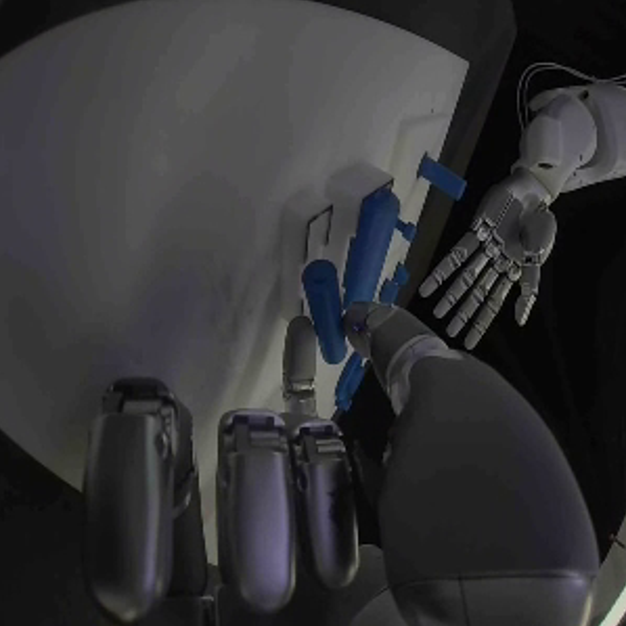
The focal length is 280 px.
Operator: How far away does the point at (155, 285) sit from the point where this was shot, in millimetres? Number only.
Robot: 82
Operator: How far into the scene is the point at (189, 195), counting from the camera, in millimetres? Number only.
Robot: 80
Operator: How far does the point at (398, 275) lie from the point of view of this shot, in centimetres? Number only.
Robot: 31.6
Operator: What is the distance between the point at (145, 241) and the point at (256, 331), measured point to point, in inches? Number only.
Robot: 3.0
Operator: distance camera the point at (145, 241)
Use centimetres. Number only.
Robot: 7.3
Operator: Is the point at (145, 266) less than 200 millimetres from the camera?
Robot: yes
